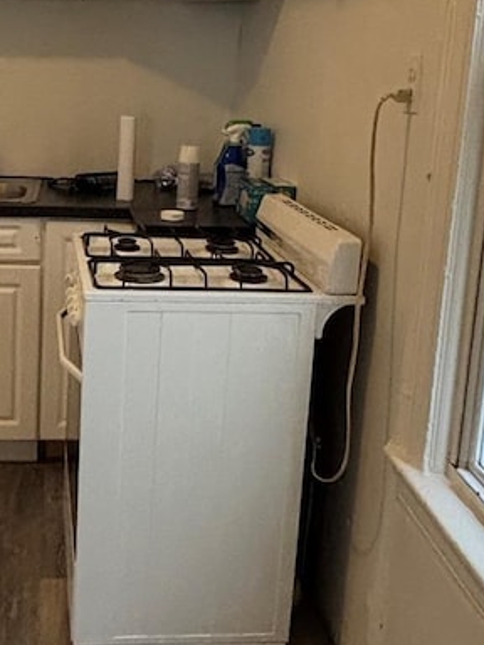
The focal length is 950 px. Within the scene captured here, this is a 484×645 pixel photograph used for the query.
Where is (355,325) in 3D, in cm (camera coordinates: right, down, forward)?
(26, 0, 220)

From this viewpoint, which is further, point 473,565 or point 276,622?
point 276,622

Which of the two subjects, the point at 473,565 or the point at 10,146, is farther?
the point at 10,146

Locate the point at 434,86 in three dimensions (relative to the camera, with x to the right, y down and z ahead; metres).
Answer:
(0.36, -0.44, 1.72)

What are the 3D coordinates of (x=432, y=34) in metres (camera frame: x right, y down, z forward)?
(0.36, -0.55, 1.74)

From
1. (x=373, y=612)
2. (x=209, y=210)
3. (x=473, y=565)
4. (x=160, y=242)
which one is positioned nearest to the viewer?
(x=473, y=565)

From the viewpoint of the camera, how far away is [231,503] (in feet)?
7.22

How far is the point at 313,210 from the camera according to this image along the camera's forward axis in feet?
8.32

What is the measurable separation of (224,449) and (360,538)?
373 mm

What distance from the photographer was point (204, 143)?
12.0 ft

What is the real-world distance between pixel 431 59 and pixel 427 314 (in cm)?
48

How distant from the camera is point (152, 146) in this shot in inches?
143

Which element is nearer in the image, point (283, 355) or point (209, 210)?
point (283, 355)

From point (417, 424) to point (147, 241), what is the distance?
0.96 metres

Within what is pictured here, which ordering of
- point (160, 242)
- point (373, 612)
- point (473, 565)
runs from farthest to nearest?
point (160, 242) → point (373, 612) → point (473, 565)

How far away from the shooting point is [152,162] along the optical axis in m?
3.66

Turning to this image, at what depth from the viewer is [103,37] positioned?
352cm

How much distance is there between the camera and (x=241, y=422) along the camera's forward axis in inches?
84.4

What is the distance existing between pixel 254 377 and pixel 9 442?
1.42 m

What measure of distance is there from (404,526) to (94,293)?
79 centimetres

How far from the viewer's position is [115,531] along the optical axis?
2.19 meters

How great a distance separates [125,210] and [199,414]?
3.76 ft

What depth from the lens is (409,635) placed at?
189 centimetres
